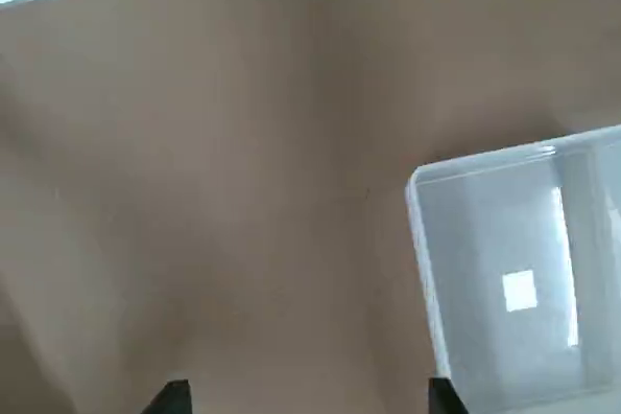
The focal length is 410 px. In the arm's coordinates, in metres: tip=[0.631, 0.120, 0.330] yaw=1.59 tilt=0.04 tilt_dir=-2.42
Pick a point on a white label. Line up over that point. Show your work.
White label: at (519, 290)
Where the gripper would land: (335, 261)
Offset right in the picture: about 0.216 m
Offset up in the picture: about -0.036 m
Picture right, in the arm's axes = (cos(yaw), sin(yaw)) = (cos(1.59), sin(1.59)) = (-0.019, 1.000)
Picture up, in the arm's axes = (-sin(yaw), cos(yaw)) = (-1.000, -0.019)
Move = offset right * picture right + offset up * picture up = 0.216 * (-0.019, 1.000) + (-0.036) * (-1.000, -0.019) = (0.032, 0.217) m
Target = tip + move = (0.631, 0.120) + (0.032, 0.217) = (0.663, 0.337) m
Length of the move = sqrt(0.032^2 + 0.217^2) = 0.219 m
Lined up before the move (within 0.02 m)? 0.219 >= 0.02, so no
